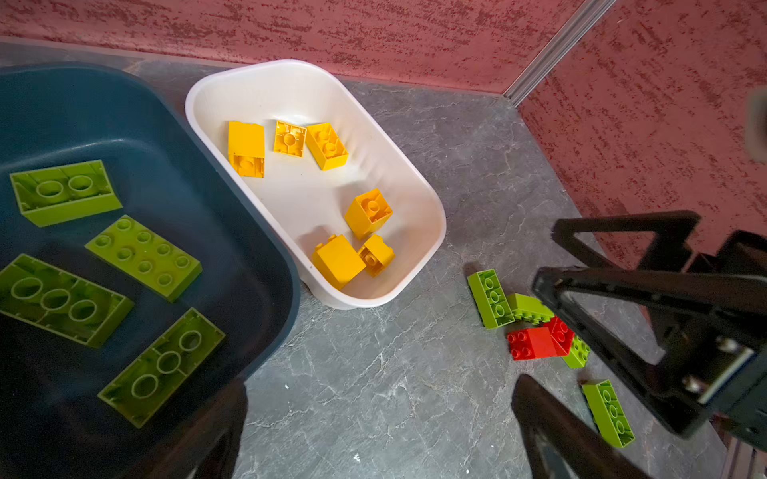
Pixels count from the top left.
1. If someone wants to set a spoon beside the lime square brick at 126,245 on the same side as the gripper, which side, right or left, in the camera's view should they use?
Right
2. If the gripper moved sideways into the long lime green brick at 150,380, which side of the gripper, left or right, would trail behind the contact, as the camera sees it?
Right
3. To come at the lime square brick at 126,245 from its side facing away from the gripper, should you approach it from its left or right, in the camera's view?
Left
